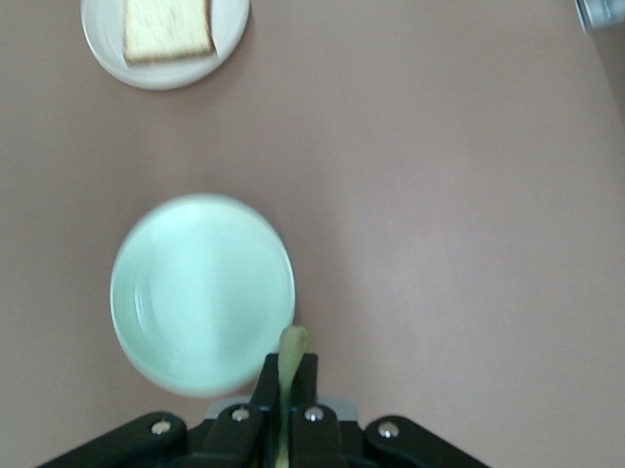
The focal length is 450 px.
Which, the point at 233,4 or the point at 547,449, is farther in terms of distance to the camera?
the point at 233,4

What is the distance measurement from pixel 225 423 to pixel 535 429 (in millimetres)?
433

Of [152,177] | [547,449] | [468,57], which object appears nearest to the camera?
[547,449]

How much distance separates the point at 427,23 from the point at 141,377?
19.81 inches

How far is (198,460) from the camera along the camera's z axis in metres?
0.096

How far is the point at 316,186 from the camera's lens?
493 mm

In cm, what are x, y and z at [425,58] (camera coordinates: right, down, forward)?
(12.5, -19.5, 49.0)

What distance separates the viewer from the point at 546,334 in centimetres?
45.1

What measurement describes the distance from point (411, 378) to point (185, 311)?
0.813 ft

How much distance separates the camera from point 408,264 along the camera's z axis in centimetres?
47.3

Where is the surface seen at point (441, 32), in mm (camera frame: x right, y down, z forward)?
(144, -226, 490)

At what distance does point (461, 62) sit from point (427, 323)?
0.937 feet

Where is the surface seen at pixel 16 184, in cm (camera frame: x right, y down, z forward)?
(-35.1, -5.9, 53.7)

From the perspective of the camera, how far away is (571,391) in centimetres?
44.3

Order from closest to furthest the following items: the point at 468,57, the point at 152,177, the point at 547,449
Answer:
the point at 547,449, the point at 468,57, the point at 152,177

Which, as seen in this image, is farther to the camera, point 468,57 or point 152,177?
point 152,177

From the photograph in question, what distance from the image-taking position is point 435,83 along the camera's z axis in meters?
0.487

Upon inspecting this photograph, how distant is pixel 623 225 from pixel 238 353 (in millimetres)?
418

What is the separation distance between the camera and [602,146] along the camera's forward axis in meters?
0.460

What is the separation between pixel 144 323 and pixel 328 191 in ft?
0.804

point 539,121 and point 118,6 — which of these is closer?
point 539,121

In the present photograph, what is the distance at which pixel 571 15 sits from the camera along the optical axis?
474 millimetres

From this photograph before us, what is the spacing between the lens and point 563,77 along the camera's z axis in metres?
0.470
